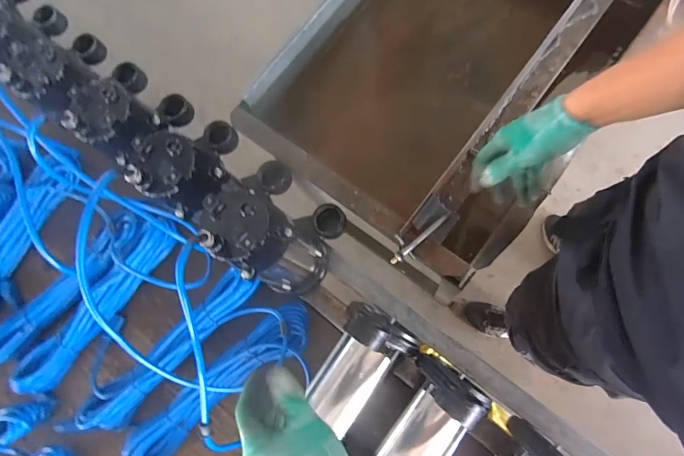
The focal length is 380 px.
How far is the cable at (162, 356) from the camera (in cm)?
61.5
